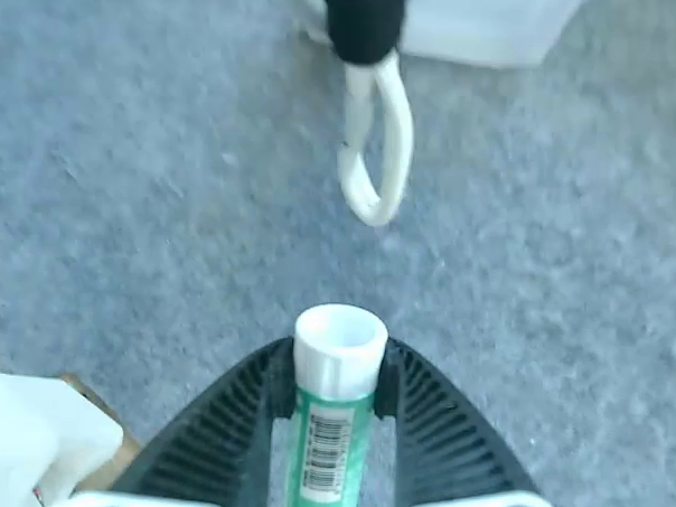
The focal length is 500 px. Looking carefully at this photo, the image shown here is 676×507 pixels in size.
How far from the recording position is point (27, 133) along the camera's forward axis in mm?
294

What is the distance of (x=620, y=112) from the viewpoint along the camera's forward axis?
246 mm

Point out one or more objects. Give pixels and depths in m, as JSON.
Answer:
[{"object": "glue stick", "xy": [327, 443], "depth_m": 0.113}]

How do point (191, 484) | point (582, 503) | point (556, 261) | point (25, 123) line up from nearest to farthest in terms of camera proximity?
point (191, 484) → point (582, 503) → point (556, 261) → point (25, 123)

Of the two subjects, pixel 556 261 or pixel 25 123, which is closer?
pixel 556 261

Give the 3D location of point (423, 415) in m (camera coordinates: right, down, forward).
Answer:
(0.016, 0.031, 0.095)

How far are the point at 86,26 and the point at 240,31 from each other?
0.096m

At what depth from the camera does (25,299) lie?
26.4cm

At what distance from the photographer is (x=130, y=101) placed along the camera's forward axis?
290 millimetres

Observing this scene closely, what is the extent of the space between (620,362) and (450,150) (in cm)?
12.5

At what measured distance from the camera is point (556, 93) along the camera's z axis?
0.254m

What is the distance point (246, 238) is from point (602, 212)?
172mm

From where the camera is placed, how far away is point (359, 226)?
248 millimetres

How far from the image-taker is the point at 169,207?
10.52 inches

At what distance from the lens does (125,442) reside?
0.765 ft

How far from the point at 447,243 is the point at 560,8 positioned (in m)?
0.146

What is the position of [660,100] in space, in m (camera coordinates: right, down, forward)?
(0.160, -0.076, 0.245)

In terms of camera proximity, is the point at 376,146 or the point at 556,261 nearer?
the point at 556,261
